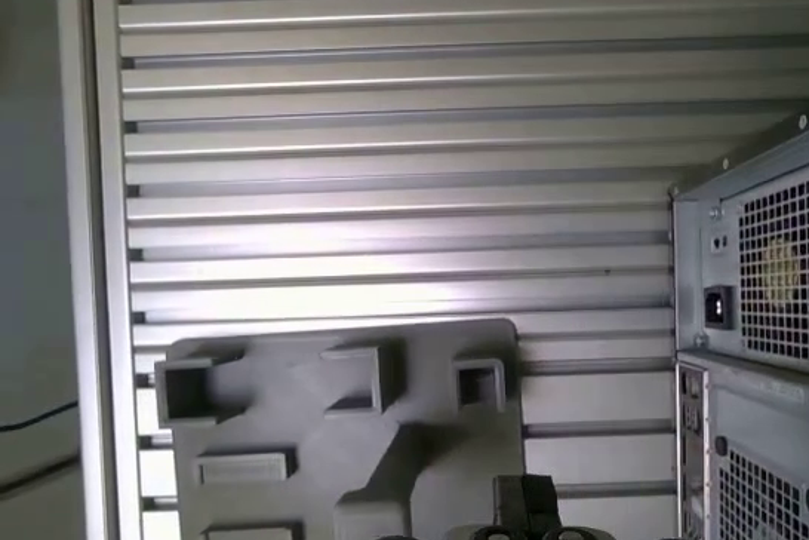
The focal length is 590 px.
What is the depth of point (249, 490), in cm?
36.2
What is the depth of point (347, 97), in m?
0.361
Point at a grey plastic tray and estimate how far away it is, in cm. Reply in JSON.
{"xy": [323, 444], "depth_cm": 36.1}
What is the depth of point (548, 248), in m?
0.363
